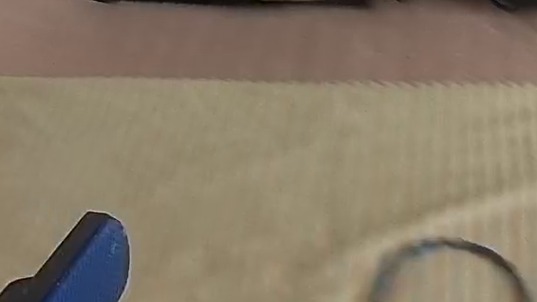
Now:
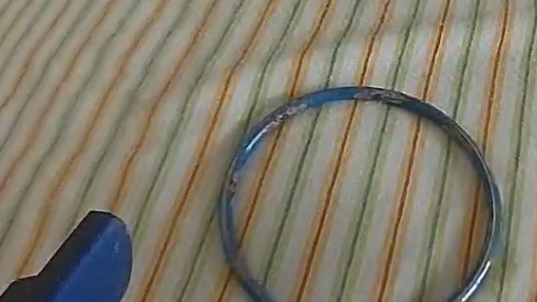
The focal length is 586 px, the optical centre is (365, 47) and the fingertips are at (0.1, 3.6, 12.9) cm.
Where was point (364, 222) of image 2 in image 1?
out of view
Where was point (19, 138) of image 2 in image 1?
[226, 298]
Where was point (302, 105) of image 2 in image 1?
[410, 255]
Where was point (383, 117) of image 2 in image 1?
[456, 255]
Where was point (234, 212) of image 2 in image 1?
out of view
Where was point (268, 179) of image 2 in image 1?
[401, 299]
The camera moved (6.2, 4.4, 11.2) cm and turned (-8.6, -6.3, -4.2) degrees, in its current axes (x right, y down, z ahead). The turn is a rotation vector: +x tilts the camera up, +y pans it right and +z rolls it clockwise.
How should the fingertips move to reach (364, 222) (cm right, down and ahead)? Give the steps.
Same point in image 1: out of view, so can't triangulate
Depth ≈ 14.1 cm
Right of the camera ≈ 0.0 cm
Down from the camera ≈ 4.4 cm
From the fingertips = (right, down, depth) - fingertips = (0.0, 4.4, 14.1) - (0.1, 3.6, 12.9) = (-0.1, 0.8, 1.2) cm
Between the fingers? maybe
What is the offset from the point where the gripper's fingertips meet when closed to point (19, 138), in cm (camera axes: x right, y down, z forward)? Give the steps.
Same point in image 1: (226, 298)
Lens distortion: too large to triangulate
Depth ≈ 15.5 cm
Right of the camera ≈ -10.6 cm
Down from the camera ≈ 2.8 cm
From the fingertips = (right, down, depth) - fingertips = (-10.6, 2.8, 15.5) - (0.1, 3.6, 12.9) = (-10.7, -0.8, 2.6) cm
Between the fingers? no
